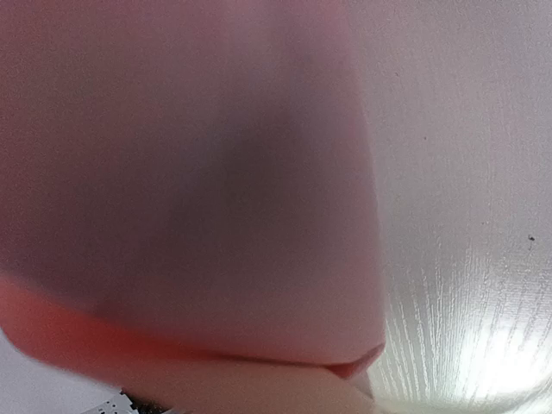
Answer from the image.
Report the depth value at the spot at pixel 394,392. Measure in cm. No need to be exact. Depth: 11 cm.
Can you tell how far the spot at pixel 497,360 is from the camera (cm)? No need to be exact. It's 6 cm away.
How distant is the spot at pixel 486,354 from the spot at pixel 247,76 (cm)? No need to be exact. Best guess: 10 cm.
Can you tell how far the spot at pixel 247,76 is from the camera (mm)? Roughly 49 mm from the viewpoint.
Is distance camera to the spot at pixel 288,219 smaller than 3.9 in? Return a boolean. True
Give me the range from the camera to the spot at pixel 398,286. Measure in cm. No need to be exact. I'd say 7 cm.
